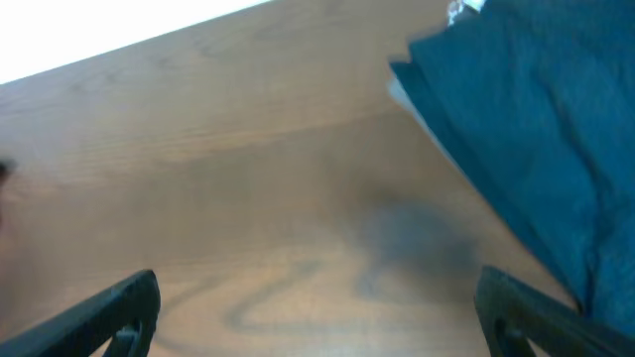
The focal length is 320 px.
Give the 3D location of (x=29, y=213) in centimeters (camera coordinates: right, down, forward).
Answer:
(-43.7, 5.6, 48.8)

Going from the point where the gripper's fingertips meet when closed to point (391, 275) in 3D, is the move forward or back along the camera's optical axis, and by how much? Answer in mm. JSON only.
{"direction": "forward", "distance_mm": 221}

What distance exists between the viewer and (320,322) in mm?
311

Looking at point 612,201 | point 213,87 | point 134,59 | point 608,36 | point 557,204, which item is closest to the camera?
point 612,201

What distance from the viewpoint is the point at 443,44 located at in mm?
399

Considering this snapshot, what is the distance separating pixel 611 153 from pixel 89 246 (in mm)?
590

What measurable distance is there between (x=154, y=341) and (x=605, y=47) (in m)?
0.554

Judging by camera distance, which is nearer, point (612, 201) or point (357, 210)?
point (612, 201)

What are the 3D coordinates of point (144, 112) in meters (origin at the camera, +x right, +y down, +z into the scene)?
(-0.287, -0.109, 0.540)

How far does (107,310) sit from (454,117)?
379mm

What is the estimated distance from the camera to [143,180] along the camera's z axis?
46.2 centimetres

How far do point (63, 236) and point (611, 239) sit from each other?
0.620 m

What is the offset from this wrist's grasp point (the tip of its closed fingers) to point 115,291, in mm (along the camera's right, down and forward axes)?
(-48, -7, -18)

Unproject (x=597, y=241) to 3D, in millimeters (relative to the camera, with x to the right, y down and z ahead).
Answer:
(232, 53, 261)

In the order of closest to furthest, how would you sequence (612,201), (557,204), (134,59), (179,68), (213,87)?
(612,201), (557,204), (213,87), (179,68), (134,59)

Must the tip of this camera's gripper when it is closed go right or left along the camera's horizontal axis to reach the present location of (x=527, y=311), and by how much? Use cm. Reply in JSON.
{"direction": "right", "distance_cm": 4.9}

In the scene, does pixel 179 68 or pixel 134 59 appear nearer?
pixel 179 68

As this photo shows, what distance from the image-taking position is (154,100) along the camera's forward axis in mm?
548

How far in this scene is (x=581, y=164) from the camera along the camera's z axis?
292 millimetres

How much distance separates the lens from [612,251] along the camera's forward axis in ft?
0.810

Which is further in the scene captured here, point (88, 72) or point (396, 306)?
point (88, 72)

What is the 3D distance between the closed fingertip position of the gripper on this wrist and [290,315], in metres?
0.250

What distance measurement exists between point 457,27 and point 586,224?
10.59 inches

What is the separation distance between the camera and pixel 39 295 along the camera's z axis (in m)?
0.408

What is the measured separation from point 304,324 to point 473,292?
0.162 meters

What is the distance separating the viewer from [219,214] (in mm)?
401

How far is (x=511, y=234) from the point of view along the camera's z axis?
0.306m
